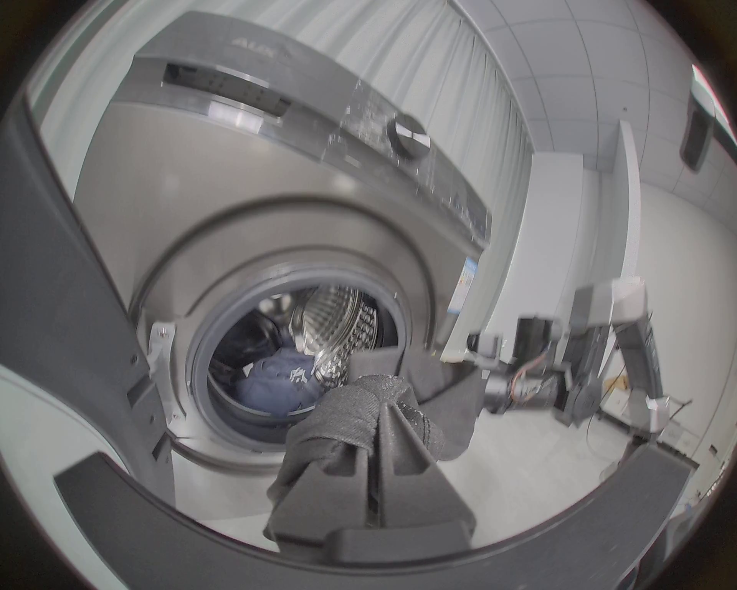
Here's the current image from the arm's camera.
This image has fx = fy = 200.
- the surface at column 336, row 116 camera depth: 14.6 centimetres
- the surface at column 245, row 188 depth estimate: 13.9 centimetres
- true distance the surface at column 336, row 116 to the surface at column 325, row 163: 4.7 centimetres
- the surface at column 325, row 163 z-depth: 16.6 centimetres
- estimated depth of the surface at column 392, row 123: 17.8 centimetres
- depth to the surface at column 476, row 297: 175.0 centimetres
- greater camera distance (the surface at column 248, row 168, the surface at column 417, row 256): The surface at column 417, row 256
